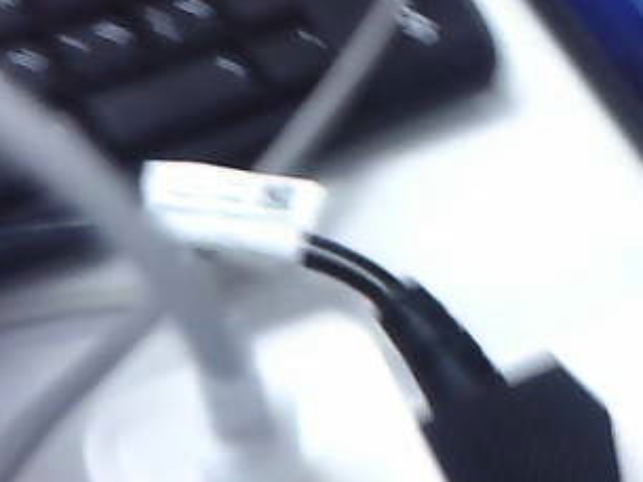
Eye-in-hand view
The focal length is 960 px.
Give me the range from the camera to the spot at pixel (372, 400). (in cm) 10.4
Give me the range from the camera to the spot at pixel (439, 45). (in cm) 22.4
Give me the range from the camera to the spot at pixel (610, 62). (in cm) 23.6
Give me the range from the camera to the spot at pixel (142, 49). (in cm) 21.8
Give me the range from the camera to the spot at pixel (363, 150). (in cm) 23.2
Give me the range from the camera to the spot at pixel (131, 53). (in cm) 21.7
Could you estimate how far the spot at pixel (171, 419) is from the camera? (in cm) 10.2
